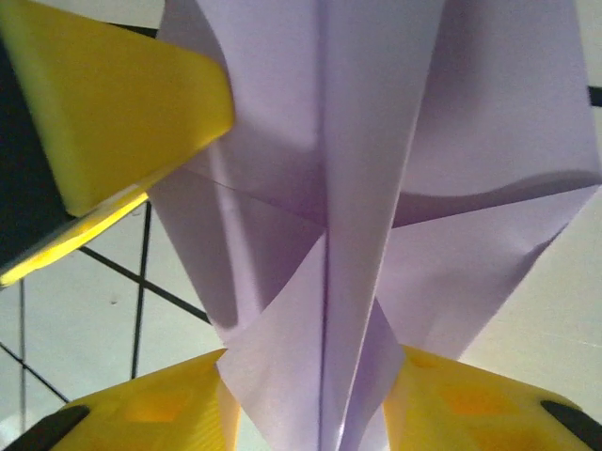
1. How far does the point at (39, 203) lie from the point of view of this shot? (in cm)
It's roughly 6.1 cm from the lens.
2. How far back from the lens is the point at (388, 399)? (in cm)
About 8.6 cm from the camera.
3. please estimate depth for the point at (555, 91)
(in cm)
Somewhere near 8.2 cm.
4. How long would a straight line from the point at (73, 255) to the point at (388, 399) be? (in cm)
About 17.0 cm, straight-line.
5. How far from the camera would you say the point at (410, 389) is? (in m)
Close to 0.069 m.
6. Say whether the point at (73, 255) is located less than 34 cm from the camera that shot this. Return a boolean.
true
